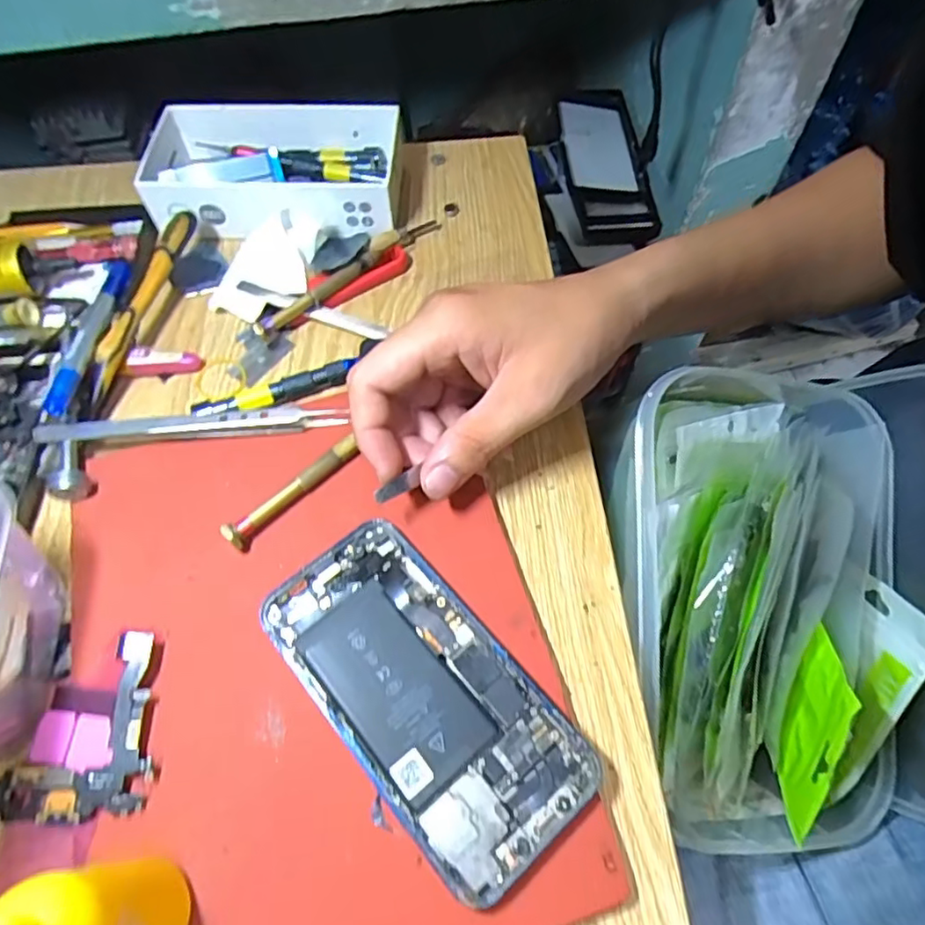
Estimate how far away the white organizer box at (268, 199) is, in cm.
40.3
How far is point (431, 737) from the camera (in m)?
0.247
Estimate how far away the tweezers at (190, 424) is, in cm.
31.5
